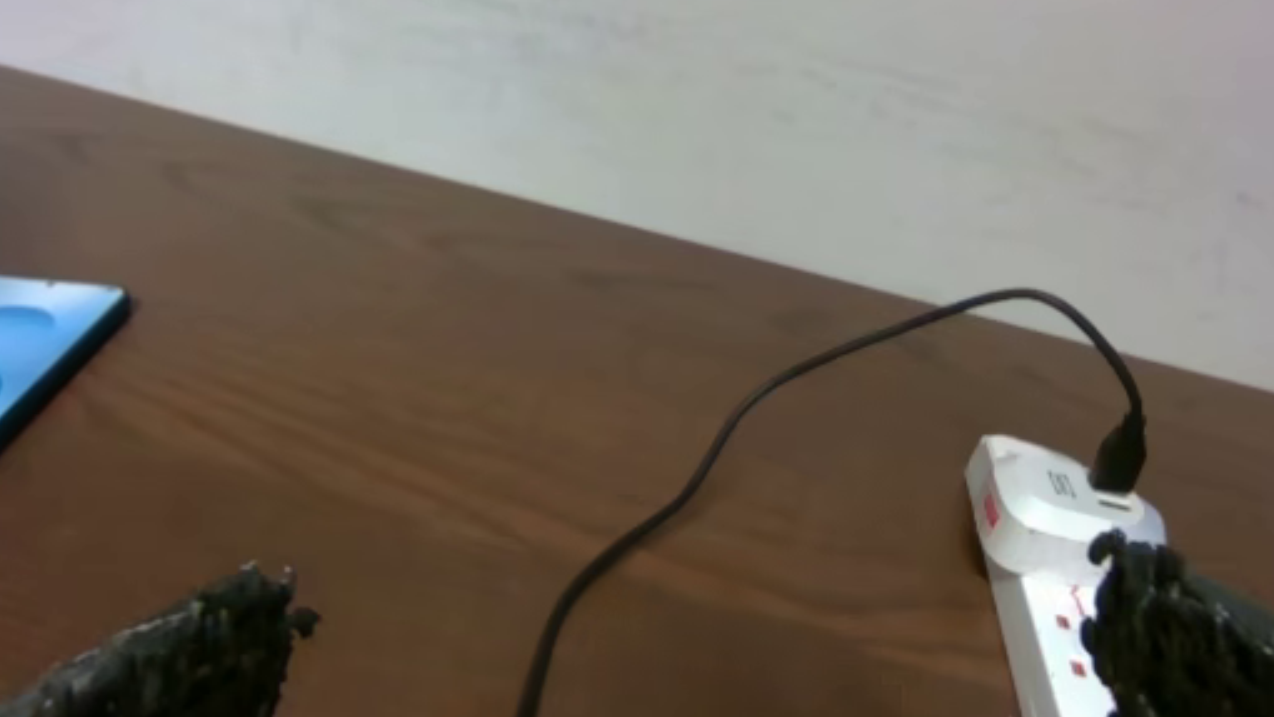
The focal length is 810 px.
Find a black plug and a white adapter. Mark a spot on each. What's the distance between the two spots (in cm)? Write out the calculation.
Black plug: at (1122, 453), depth ≈ 33.1 cm
White adapter: at (1040, 510), depth ≈ 32.4 cm
Offset across the image ≈ 4.3 cm
Depth offset = 33.1 − 32.4 = 0.7 cm
Distance = √(offset across the image² + depth offset²) = √(4.3² + 0.7²) = 4.4 cm
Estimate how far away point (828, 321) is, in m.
0.537
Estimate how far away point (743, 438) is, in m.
0.413
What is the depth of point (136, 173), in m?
0.559
